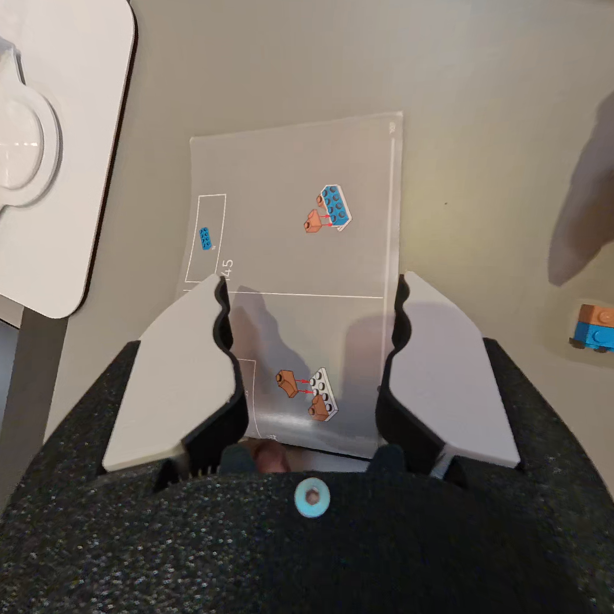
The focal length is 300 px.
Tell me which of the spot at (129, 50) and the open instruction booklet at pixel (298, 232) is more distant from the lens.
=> the spot at (129, 50)
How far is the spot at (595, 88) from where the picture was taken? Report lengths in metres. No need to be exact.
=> 0.12 m
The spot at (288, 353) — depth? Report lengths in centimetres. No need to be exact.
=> 15 cm
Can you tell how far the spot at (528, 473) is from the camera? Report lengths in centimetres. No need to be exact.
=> 6 cm
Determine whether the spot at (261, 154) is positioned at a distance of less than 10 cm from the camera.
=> nope
